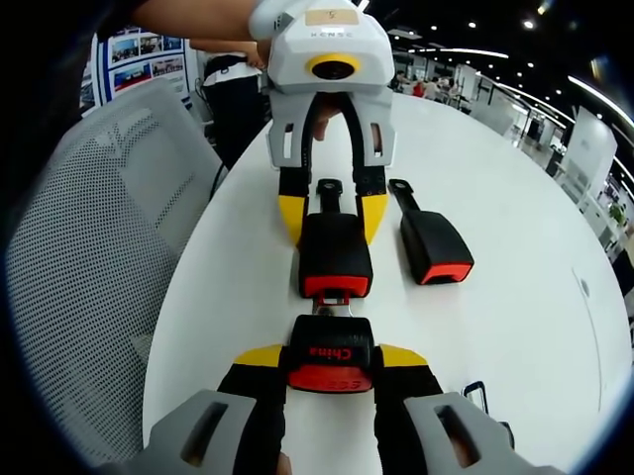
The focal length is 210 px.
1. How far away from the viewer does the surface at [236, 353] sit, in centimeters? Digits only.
12.4
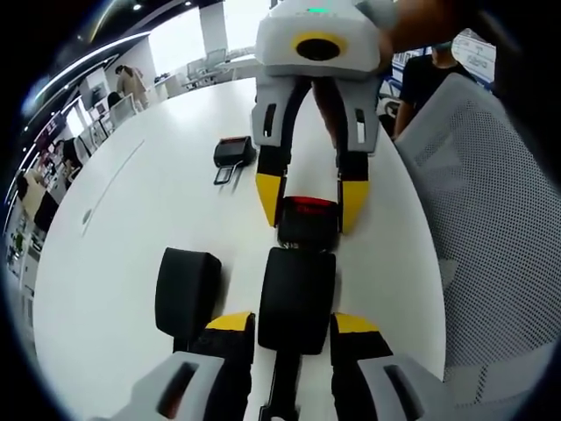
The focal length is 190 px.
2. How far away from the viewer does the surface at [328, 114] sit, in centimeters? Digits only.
14.8
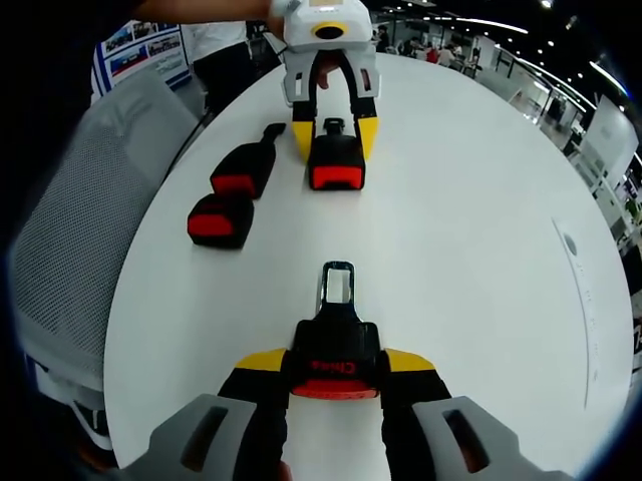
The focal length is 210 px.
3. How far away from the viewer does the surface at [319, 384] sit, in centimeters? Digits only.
9.4
